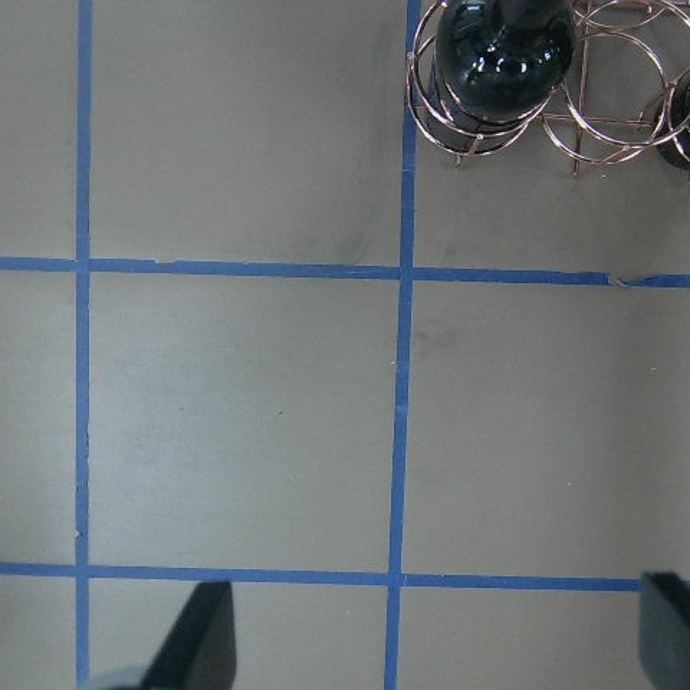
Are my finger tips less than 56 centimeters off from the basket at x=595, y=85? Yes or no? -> Yes.
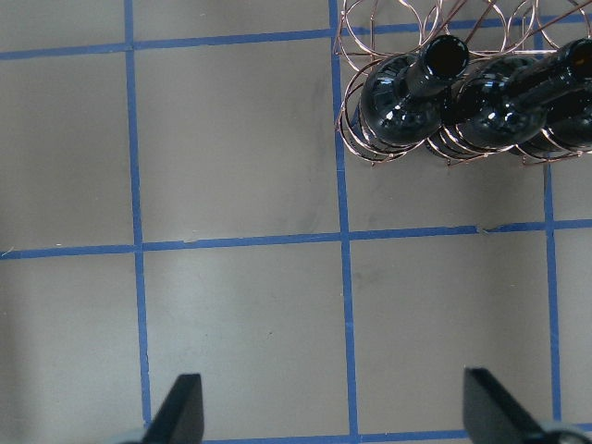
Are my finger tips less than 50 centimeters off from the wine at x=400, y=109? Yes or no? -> Yes.
